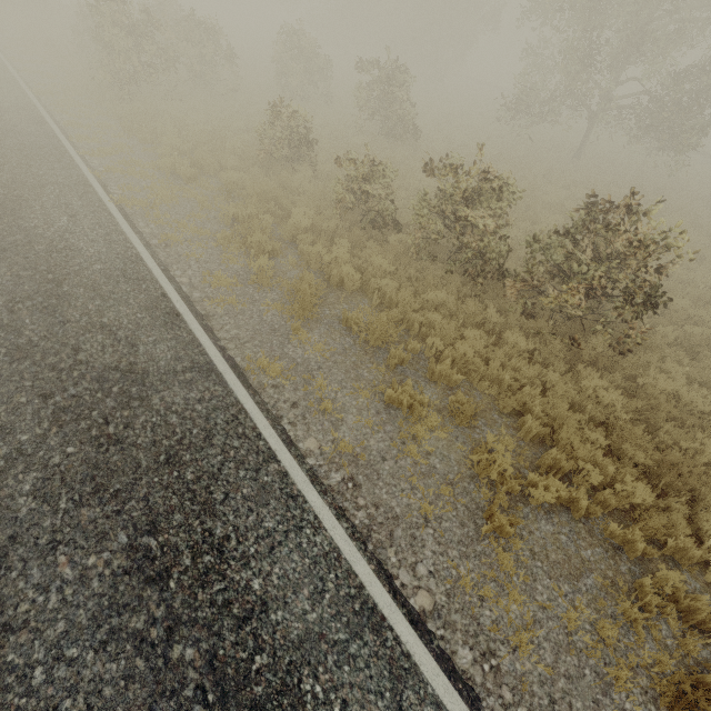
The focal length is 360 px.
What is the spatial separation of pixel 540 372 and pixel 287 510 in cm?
563

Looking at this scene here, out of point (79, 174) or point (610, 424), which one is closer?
point (610, 424)

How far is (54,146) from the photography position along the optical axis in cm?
1084

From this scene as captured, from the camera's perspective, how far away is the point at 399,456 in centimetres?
525

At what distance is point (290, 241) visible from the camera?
9.40 metres

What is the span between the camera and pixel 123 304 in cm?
635

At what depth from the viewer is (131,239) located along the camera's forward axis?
7957 mm

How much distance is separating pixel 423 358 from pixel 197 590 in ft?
16.6

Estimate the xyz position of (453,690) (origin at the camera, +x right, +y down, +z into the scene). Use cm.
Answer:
(94, 321, 341)

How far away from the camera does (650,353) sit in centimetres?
748

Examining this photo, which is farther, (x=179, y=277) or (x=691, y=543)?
(x=179, y=277)

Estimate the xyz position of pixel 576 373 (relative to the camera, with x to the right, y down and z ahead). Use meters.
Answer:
(4.47, 0.37, 7.20)

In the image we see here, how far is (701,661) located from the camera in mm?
4031

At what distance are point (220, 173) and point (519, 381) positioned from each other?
35.5 ft

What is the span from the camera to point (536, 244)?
7574mm

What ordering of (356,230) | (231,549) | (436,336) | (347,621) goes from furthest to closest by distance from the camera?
(356,230), (436,336), (231,549), (347,621)

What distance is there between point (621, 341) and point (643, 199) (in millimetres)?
14314

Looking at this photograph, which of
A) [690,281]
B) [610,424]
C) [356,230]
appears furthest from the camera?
[690,281]

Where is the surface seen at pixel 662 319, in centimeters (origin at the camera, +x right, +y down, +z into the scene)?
(793, -93, 918)

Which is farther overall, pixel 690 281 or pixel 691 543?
pixel 690 281

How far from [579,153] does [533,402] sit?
23137 mm

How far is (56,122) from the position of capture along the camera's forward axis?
1243cm

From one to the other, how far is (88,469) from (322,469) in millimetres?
2807
